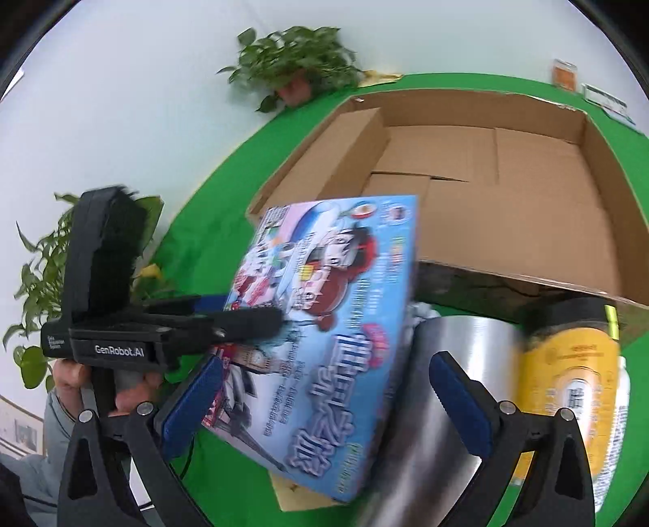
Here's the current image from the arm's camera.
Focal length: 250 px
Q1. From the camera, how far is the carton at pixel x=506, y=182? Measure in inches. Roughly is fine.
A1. 10 in.

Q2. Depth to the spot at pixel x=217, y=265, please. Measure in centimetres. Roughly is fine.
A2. 46 cm.

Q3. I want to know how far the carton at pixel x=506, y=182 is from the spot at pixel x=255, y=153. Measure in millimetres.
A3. 718 mm.

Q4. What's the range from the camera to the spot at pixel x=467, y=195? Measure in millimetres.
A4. 283 mm.

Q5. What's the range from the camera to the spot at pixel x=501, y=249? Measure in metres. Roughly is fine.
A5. 0.23 m.

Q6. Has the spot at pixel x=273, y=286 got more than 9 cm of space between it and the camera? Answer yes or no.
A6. Yes.

